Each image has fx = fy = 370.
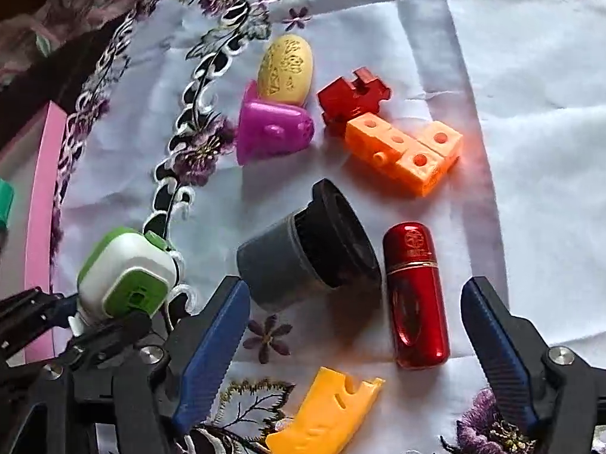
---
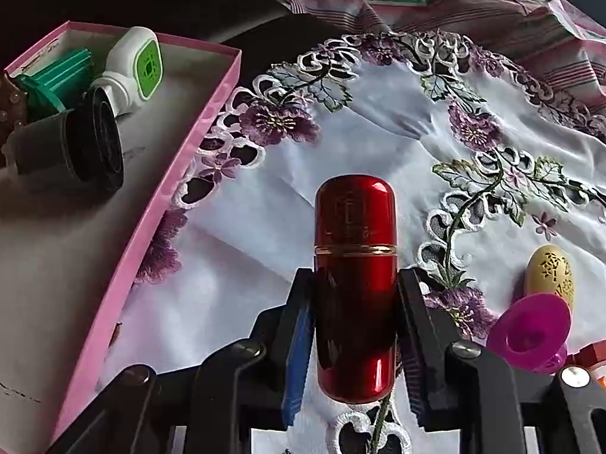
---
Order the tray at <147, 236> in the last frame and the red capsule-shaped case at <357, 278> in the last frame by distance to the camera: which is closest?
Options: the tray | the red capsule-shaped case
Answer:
the red capsule-shaped case
